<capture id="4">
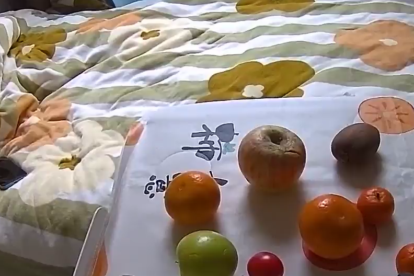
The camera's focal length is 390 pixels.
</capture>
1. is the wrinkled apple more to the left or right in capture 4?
right
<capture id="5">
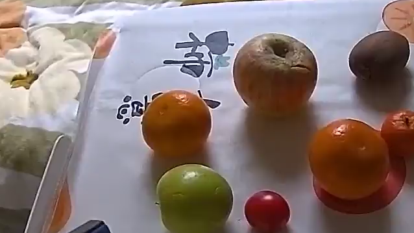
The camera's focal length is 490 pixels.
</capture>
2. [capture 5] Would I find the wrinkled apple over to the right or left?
right
